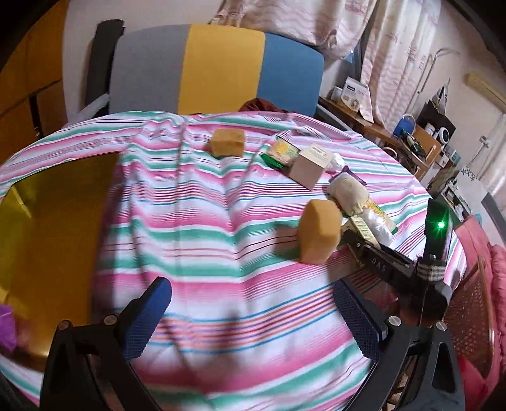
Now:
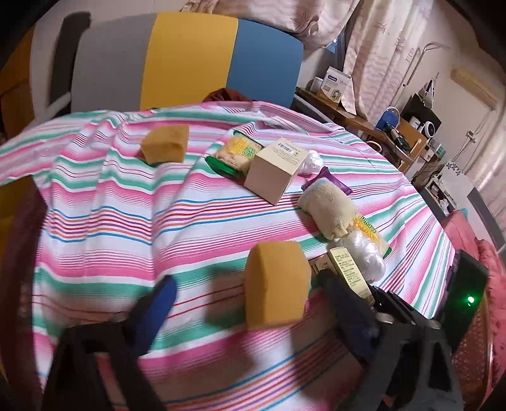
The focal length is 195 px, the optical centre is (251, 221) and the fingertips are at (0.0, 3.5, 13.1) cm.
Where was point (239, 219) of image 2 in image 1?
[289, 197]
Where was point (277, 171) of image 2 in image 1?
[313, 165]
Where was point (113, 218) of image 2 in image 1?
[200, 188]
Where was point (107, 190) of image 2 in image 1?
[191, 170]
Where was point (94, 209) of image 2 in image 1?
[182, 182]
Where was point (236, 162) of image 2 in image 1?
[282, 159]
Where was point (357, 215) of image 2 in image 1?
[370, 201]
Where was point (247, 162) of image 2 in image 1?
[290, 159]
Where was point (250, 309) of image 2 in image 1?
[305, 245]
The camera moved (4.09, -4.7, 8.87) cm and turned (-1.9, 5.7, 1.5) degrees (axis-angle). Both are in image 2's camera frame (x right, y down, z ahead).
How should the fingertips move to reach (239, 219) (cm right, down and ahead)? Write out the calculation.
In image 1: (289, 197)
Lens distortion: small
With the camera's turn undone = (289, 197) rotated by (1.9, -5.7, -1.5) degrees = (269, 190)
Parallax in x = 269 − 239 = 30 px
Pixels from centre = 269 − 251 = 18 px
Depth = (focal length × move right − pixels from centre × move ahead) / parallax = (195 × 4.09 − 18 × 8.87) / 30 = (797.55 − 159.66) / 30 = 637.89 / 30 = 21.3 cm
Right of the camera = (x − centre x) × depth / focal length = (239 − 251) × 21.3 / 195 = -1.3 cm
Down from the camera = (y − centre y) × depth / focal length = (219 − 221) × 21.3 / 195 = -0.2 cm
Offset = (right, down, depth) − fingertips = (-1.3, -0.2, 21.3) − (0.0, 3.5, 13.1) = (-1.3, -3.7, 8.2) cm
Is that point where the fingertips would close? no
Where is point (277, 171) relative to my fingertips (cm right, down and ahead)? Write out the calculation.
In image 1: (313, 165)
Lens distortion: too large to triangulate
Depth ≈ 21.8 cm
Right of the camera = (x − centre x) × depth / focal length = (277 − 251) × 21.8 / 195 = 2.9 cm
Down from the camera = (y − centre y) × depth / focal length = (171 − 221) × 21.8 / 195 = -5.6 cm
Offset = (right, down, depth) − fingertips = (2.9, -5.6, 21.8) − (0.0, 3.5, 13.1) = (2.9, -9.1, 8.7) cm
Is that point where the fingertips would close? no
